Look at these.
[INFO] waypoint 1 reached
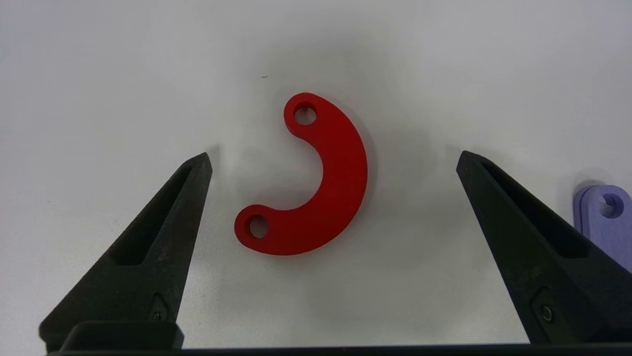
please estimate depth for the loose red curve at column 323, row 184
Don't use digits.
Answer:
thirteen centimetres
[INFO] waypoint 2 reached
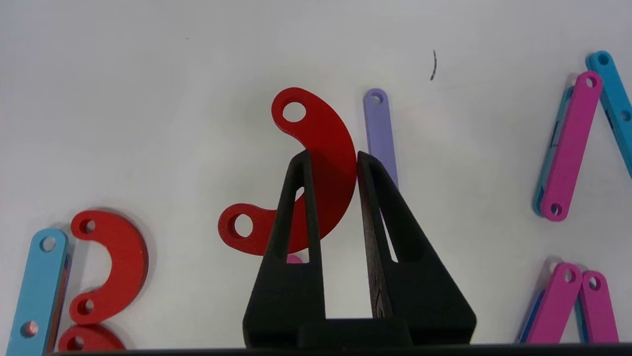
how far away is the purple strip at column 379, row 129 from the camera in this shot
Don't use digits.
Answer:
twenty-four centimetres
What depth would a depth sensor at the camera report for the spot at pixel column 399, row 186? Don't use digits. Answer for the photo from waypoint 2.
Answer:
twenty-four centimetres
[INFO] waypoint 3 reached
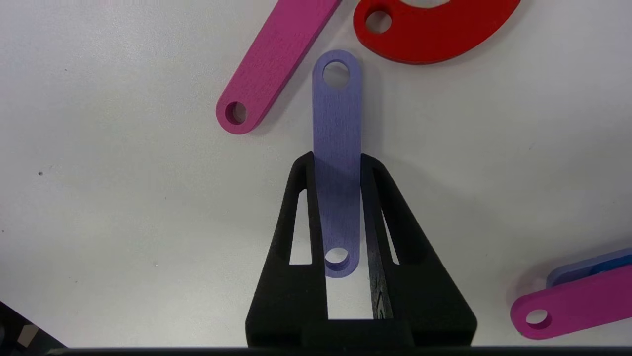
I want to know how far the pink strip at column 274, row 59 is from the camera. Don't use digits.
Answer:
twelve centimetres
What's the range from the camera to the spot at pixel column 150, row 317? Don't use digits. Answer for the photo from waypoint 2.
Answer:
twenty-one centimetres
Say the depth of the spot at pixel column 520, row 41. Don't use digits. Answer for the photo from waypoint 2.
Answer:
twenty-seven centimetres
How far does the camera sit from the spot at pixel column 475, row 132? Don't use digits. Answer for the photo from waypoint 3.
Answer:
twelve centimetres
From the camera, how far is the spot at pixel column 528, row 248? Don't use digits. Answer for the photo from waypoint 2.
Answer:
twenty-four centimetres
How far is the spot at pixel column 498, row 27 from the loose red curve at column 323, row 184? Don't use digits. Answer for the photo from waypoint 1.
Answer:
eleven centimetres
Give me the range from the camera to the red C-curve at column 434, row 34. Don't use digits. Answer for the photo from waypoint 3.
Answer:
eleven centimetres
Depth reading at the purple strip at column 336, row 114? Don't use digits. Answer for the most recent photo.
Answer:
eleven centimetres
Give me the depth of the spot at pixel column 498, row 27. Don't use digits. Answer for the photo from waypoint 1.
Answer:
fourteen centimetres
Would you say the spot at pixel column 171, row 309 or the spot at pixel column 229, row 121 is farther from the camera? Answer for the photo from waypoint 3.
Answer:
the spot at pixel column 171, row 309
